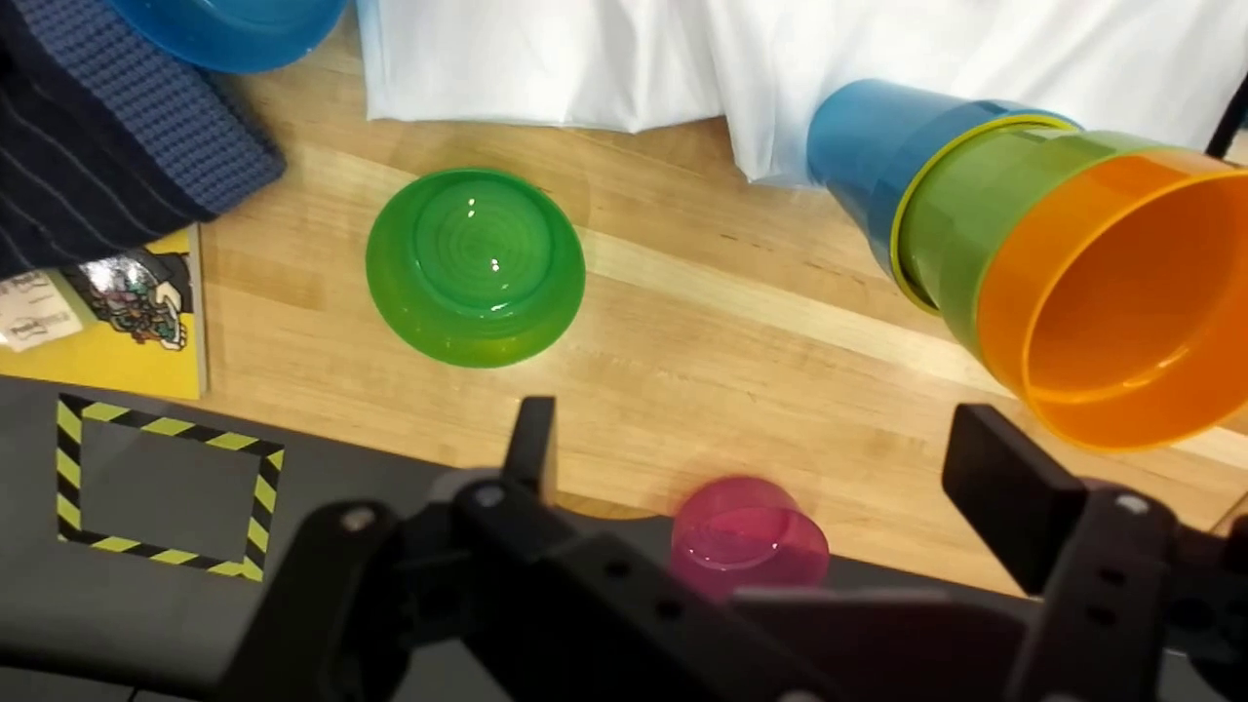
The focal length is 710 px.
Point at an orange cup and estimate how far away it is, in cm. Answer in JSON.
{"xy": [1111, 325], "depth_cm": 25.5}
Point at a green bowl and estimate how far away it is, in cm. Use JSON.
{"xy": [474, 259], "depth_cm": 43.8}
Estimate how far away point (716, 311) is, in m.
0.469
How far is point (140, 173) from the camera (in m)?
0.365
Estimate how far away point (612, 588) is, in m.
0.086
